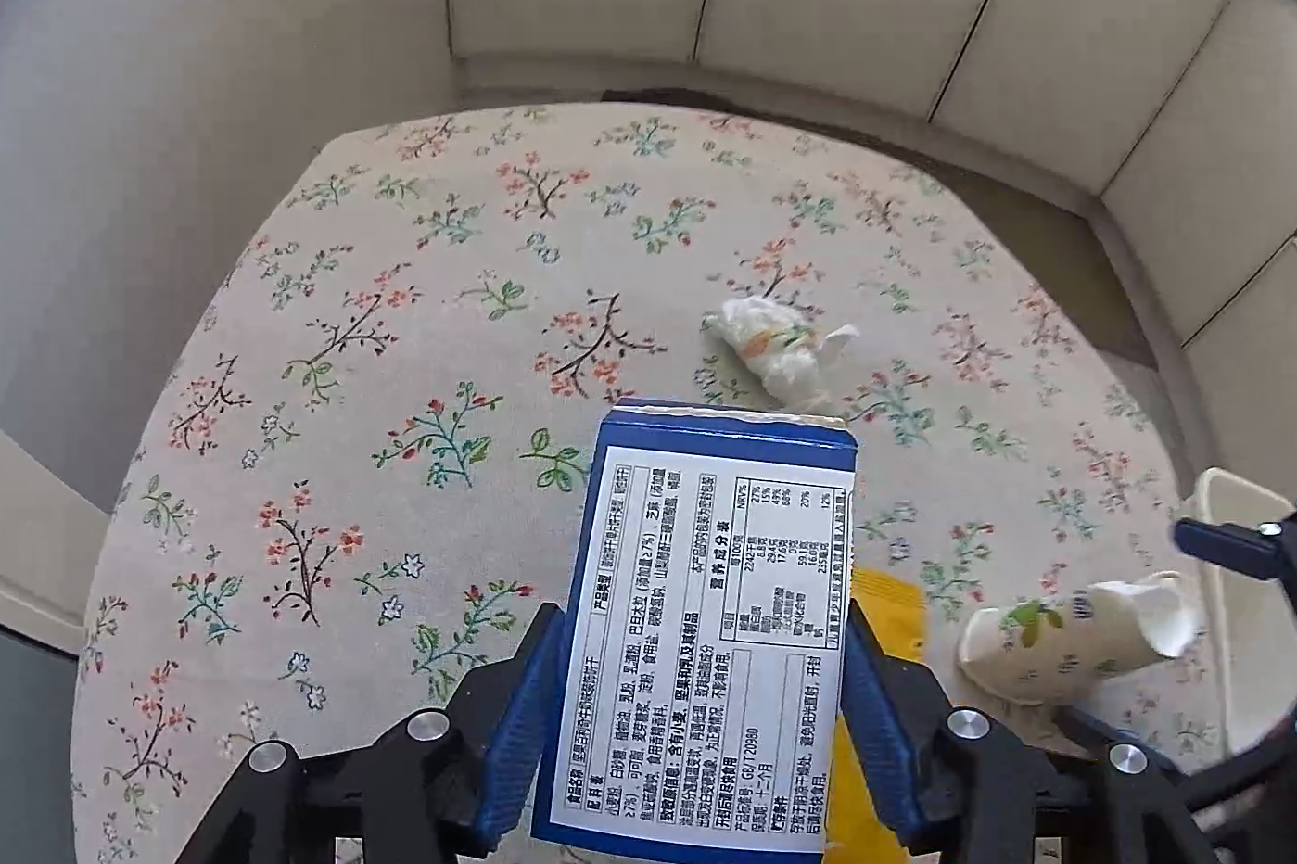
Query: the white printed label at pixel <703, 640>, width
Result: approximately 0.050 metres
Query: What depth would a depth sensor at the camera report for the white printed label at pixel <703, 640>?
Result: approximately 0.104 metres
